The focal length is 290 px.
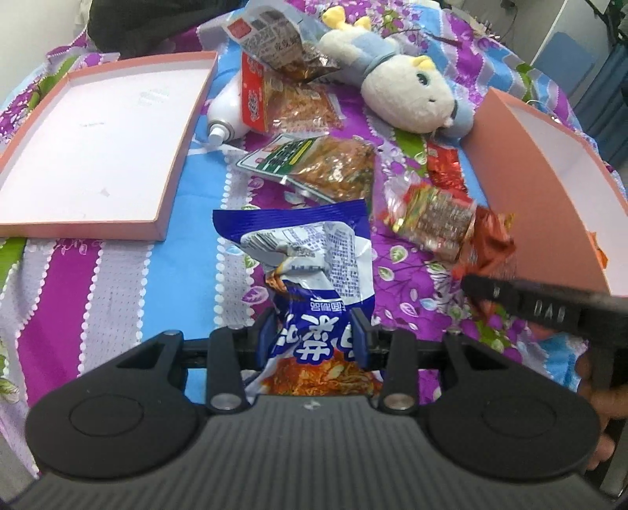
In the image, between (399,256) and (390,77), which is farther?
(390,77)

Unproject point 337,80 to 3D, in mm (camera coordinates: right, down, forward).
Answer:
(36, -256, 400)

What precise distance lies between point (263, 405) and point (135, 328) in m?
0.193

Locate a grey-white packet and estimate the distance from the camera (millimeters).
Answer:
(271, 39), 313 millimeters

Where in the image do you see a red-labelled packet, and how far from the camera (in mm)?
(283, 102), 358 mm

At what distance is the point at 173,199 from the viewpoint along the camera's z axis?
0.264m

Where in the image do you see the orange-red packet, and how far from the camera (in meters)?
(491, 243), 0.209 meters

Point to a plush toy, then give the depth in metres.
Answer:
(404, 86), 0.330 metres

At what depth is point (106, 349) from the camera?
0.181m

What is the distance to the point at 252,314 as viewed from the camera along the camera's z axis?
0.736 feet

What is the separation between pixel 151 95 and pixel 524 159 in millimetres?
524

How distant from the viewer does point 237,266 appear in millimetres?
244

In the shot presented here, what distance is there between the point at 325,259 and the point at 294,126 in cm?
25.5

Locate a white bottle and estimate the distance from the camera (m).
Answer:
(228, 118), 0.292 m

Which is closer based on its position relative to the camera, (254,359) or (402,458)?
(402,458)

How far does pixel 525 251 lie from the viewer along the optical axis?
282mm

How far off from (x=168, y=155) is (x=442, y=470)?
1.156 ft

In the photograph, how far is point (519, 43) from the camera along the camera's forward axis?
4.143 feet

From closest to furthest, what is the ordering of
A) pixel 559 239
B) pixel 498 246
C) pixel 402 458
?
pixel 402 458 → pixel 498 246 → pixel 559 239

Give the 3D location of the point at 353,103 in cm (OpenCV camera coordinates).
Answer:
(5.9, -21.9, 40.8)

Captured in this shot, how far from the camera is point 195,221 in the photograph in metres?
0.263

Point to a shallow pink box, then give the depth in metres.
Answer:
(98,118), 0.314 metres

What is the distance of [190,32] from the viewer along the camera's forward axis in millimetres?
409
